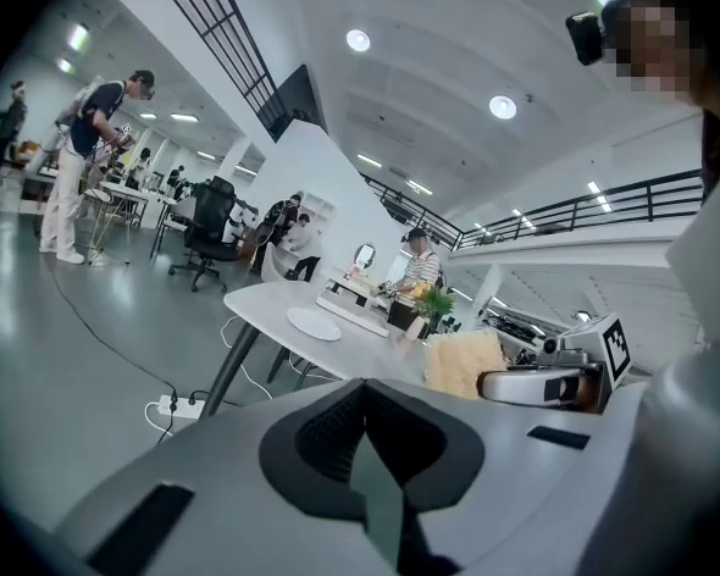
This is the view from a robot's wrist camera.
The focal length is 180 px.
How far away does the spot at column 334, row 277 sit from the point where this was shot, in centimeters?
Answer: 171
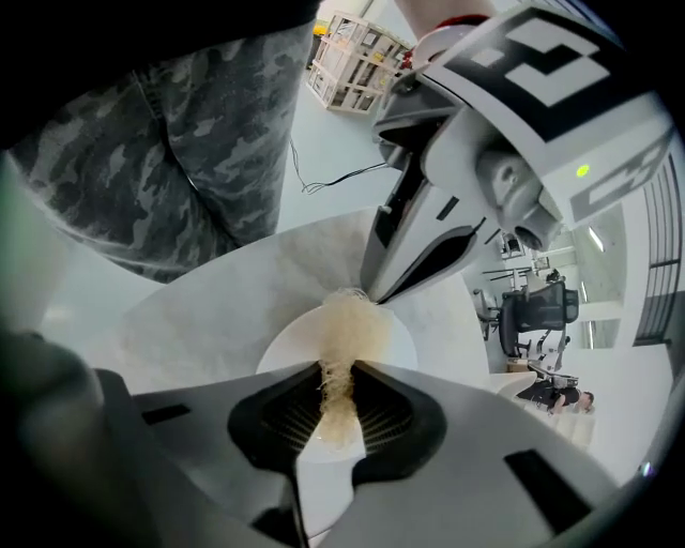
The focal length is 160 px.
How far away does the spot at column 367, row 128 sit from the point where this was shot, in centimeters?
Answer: 134
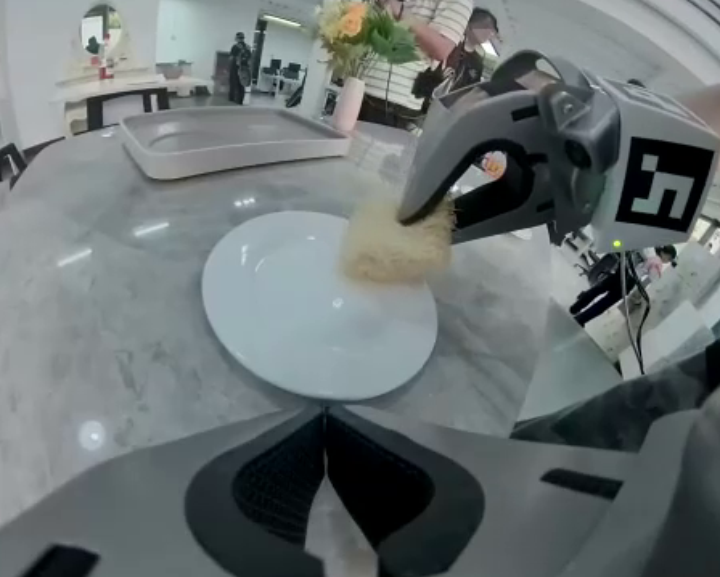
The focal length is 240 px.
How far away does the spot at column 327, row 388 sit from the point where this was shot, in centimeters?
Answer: 11
